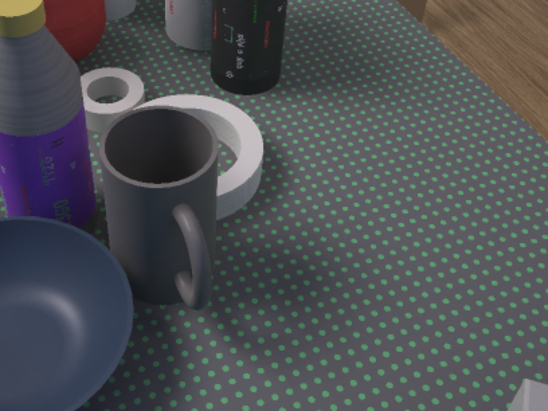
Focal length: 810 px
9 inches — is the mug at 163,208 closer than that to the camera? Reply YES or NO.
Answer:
NO
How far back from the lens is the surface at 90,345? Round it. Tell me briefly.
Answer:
Maybe 18 inches.
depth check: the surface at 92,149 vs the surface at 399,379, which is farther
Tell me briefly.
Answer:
The surface at 92,149.
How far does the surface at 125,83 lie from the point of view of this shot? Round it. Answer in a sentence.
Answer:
That's 24 inches.
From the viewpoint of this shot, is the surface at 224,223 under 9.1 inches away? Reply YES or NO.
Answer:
NO
